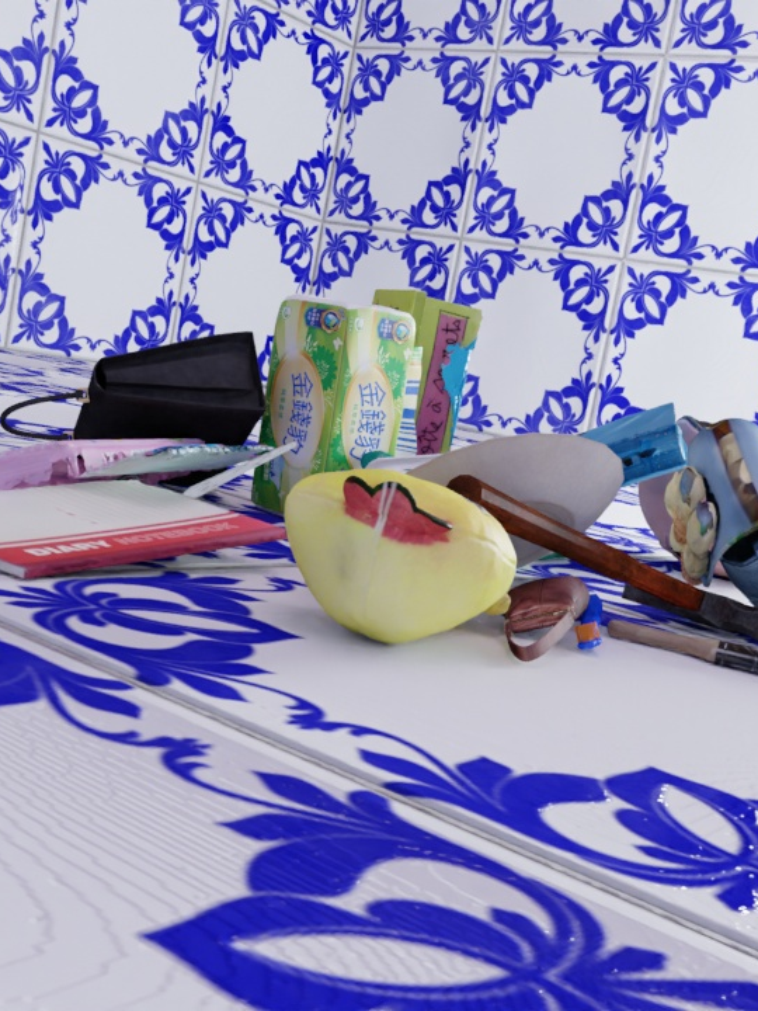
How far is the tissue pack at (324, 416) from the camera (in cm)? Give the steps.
Opposite edges: (282, 303), (281, 512)
True span across the view ≈ 18.5 cm
Apparent span = √((282 − 281)² + (512 − 303)²) = 209 px
Focal length ≈ 1290 px
Distance = focal length × true span ÷ apparent span = 1290 × 18.5 ÷ 209 = 114.2 cm
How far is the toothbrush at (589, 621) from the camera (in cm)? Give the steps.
Opposite edges: (591, 593), (588, 650)
True span across the view ≈ 3.8 cm
Apparent span = √((591 − 588)² + (650 − 593)²) = 57 px
Distance = focal length × true span ÷ apparent span = 1290 × 3.8 ÷ 57 = 86.0 cm
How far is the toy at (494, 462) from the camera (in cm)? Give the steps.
Opposite edges: (382, 467), (569, 436)
True span across the view ≈ 15.8 cm
Apparent span = √((569 − 382)² + (467 − 436)²) = 190 px
Distance = focal length × true span ÷ apparent span = 1290 × 15.8 ÷ 190 = 107.3 cm
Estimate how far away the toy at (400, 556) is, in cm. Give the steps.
Opposite edges: (291, 553), (516, 553)
True span across the view ≈ 13.0 cm
Apparent span = 516 − 291 = 225 px
Distance = focal length × true span ÷ apparent span = 1290 × 13.0 ÷ 225 = 74.5 cm
